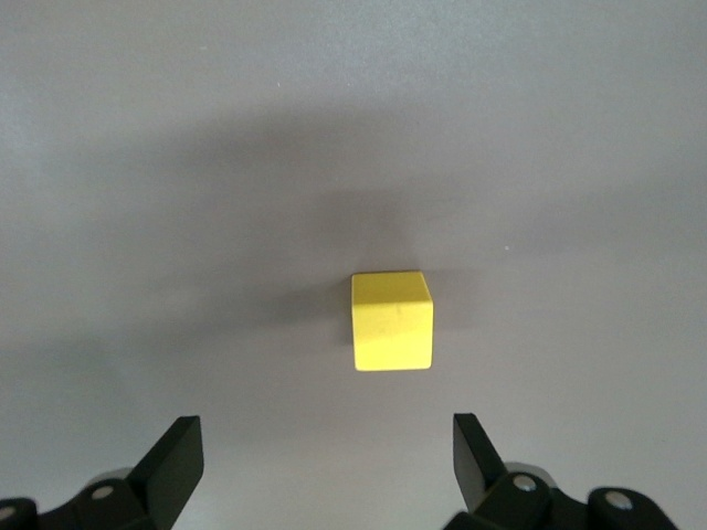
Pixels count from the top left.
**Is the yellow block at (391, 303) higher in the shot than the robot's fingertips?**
yes

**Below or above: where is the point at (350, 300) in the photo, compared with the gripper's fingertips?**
above

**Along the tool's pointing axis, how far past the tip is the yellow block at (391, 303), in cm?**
approx. 10.1 centimeters

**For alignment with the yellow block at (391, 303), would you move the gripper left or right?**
right

